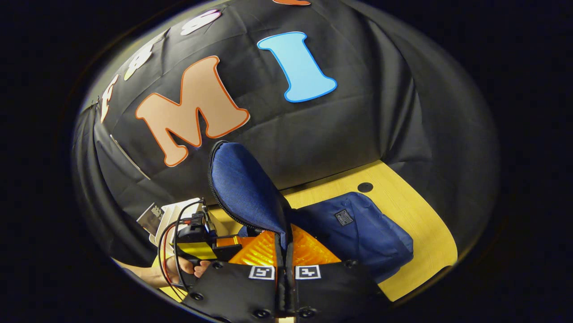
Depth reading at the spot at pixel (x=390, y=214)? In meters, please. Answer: 0.336 m
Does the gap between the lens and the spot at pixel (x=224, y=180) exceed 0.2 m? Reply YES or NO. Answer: NO
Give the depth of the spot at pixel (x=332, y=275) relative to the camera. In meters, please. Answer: 0.061 m
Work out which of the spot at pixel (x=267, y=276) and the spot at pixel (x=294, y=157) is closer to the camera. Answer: the spot at pixel (x=267, y=276)
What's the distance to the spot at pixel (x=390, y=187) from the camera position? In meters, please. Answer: 0.417 m
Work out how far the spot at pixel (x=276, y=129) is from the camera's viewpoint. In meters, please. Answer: 0.471 m
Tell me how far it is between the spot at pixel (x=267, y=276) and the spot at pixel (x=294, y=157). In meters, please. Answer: 0.502 m
